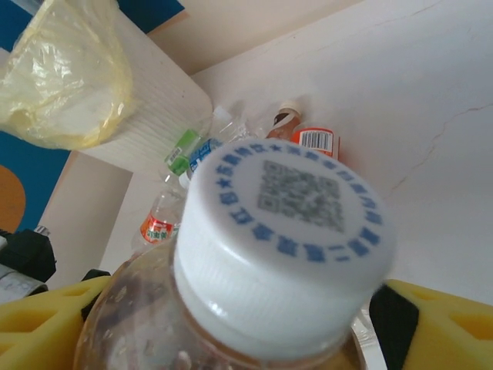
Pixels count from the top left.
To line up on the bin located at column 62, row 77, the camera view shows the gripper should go up.
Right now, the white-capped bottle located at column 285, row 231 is 0.046 meters from the gripper tips.
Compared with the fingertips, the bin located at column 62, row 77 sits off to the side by 0.239 meters to the left.
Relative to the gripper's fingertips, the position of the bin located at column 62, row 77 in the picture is higher.
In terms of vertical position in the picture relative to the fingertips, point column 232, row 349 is further down.
